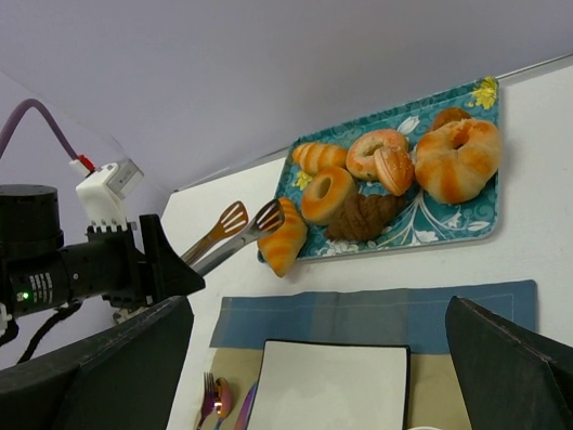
Prompt: The gripper needs to line up with the plate at (429, 222); what side-to-side move does that take (metres)? Roughly is fine.
Response: right 0.14 metres

Prompt: Need depth of the plate at (429, 222) from the camera. (Unit: metres) Roughly is fine.
Response: approximately 0.55 metres

